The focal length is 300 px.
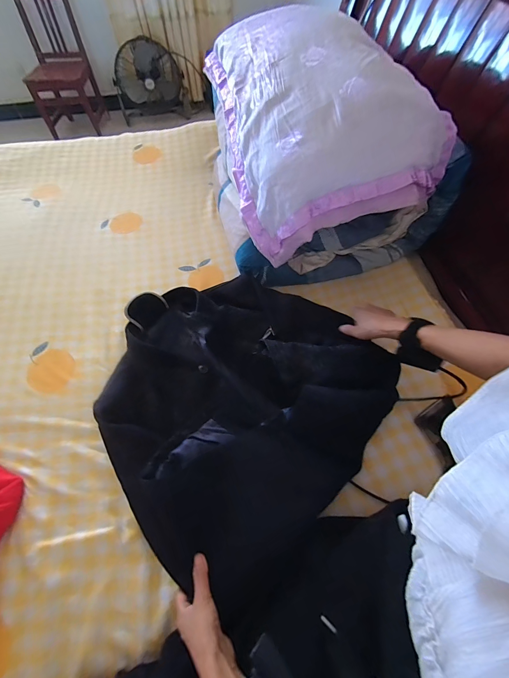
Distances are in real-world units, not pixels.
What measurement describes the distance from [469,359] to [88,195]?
117.8 cm

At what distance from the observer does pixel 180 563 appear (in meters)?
0.445

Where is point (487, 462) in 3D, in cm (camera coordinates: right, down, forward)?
(15.9, 8.4, 20.4)

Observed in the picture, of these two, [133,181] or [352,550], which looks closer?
[352,550]

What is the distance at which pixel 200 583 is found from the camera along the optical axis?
16.25 inches

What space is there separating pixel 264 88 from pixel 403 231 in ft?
1.471

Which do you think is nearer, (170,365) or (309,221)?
(309,221)

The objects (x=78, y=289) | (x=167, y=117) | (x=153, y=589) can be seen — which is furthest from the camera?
(x=167, y=117)

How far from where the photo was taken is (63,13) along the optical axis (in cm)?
184.6

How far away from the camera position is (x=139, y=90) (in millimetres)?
2128

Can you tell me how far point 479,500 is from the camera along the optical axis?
191 millimetres

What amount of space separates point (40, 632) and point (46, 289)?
27.27 inches

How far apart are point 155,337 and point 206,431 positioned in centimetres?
24.9

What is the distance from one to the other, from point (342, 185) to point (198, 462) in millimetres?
554

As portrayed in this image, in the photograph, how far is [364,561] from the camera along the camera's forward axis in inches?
17.85

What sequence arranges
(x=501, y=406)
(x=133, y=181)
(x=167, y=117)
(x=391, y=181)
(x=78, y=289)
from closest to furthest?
(x=501, y=406), (x=391, y=181), (x=78, y=289), (x=133, y=181), (x=167, y=117)

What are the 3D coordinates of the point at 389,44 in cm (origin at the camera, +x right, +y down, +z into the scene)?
(41.3, -89.9, 91.3)

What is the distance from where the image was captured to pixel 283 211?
57.4 centimetres

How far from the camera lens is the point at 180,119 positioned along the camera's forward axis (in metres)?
2.298

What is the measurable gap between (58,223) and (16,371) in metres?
0.499

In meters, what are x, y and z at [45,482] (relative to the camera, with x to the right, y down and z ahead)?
(-0.373, 0.257, 0.534)

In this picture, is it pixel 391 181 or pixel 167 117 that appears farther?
pixel 167 117

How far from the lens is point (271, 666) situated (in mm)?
345
